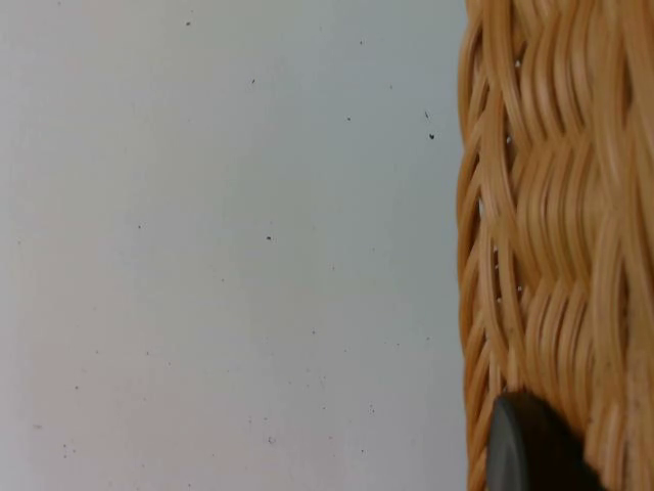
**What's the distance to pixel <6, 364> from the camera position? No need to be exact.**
22 cm

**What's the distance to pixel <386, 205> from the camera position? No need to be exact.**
28 cm

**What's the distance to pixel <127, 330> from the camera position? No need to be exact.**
23 cm

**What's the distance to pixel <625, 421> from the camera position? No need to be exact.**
9 cm

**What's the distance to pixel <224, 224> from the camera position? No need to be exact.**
25 cm

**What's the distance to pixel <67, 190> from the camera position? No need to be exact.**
23 cm

